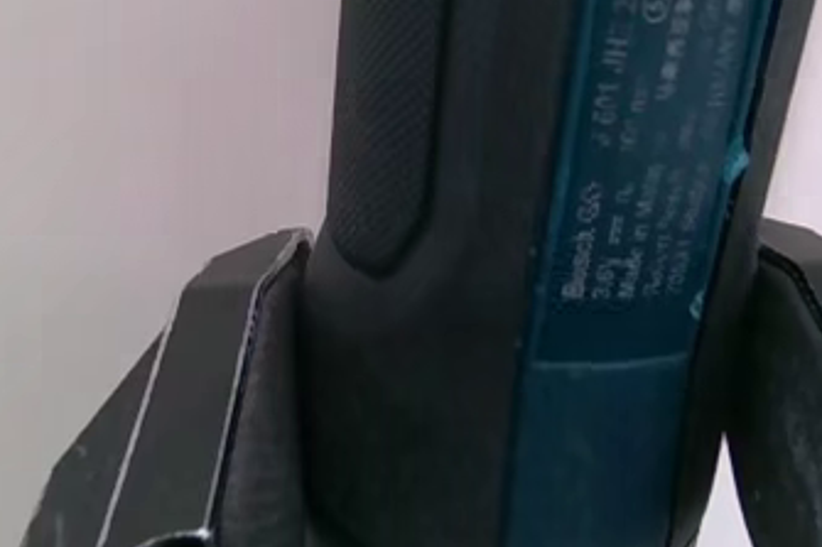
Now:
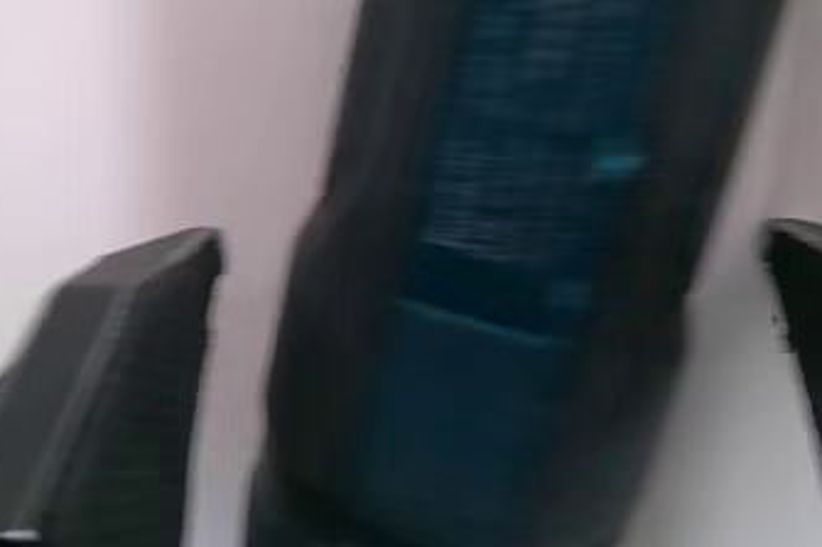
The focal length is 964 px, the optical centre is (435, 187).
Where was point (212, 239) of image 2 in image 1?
on the gripper
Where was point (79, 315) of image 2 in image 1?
on the gripper
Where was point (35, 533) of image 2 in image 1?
on the gripper
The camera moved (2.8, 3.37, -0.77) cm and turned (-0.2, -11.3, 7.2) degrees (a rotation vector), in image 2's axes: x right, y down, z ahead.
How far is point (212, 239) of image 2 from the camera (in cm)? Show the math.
In image 1: it moves with the camera, so can't triangulate
Estimated depth ≈ 10.1 cm
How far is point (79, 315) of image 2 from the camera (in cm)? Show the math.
In image 1: it moves with the camera, so can't triangulate
Estimated depth ≈ 7.6 cm
